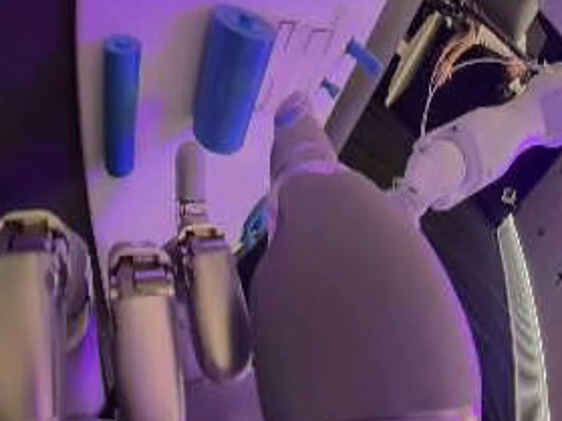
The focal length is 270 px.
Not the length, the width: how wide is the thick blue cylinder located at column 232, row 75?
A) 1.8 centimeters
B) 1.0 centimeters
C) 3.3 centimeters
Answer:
C
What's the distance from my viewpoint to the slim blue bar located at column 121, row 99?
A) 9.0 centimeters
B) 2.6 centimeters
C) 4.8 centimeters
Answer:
A
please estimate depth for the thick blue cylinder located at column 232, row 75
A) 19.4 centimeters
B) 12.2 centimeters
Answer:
B
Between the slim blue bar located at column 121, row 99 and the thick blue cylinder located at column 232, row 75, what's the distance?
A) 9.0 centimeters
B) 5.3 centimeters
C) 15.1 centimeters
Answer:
B
